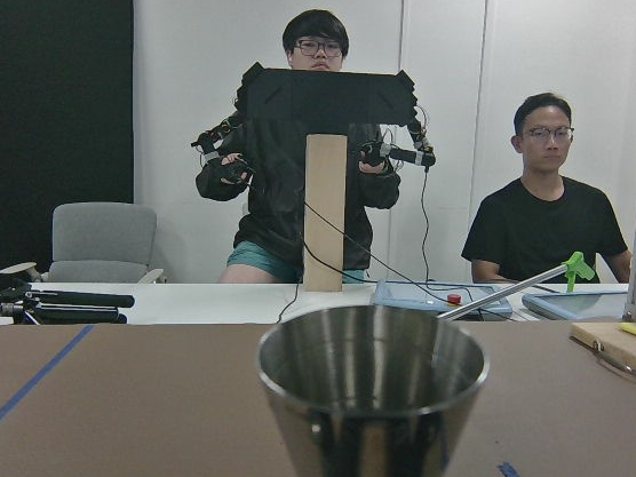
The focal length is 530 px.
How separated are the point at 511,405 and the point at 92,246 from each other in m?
2.10

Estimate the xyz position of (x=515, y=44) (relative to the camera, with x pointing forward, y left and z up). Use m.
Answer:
(2.675, -0.991, 0.977)

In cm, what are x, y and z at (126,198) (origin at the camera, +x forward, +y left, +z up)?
(239.2, 85.9, 17.9)

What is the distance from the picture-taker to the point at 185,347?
634 millimetres

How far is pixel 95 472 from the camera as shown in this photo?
1.238 feet

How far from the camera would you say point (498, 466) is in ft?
1.30

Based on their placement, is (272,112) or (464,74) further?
(464,74)

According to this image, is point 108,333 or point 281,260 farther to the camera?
point 281,260

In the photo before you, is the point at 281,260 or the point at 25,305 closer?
the point at 25,305

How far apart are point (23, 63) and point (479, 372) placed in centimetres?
251.9

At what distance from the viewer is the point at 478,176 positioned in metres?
2.75

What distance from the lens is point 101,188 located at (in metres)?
2.37

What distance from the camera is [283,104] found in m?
1.28

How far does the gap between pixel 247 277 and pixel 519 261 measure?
3.097ft

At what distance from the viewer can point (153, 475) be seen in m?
0.38

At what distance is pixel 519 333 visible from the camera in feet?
2.37

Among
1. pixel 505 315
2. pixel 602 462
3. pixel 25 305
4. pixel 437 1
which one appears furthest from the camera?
pixel 437 1

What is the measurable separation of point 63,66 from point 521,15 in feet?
7.10

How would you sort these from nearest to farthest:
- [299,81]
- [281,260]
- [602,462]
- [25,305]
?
[602,462], [25,305], [299,81], [281,260]

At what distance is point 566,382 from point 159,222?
223.2 centimetres

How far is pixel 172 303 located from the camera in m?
1.21

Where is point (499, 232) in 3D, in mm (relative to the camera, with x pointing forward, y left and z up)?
(1833, -626, 20)

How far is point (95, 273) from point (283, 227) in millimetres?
1007
